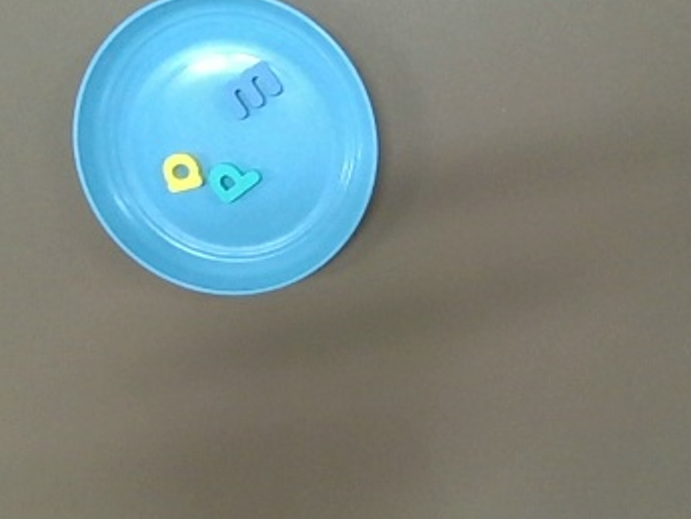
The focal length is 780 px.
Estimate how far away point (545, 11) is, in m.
0.498
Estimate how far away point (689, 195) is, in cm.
53.6
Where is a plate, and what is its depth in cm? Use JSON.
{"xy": [225, 143], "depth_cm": 51.9}
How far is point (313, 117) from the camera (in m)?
0.512
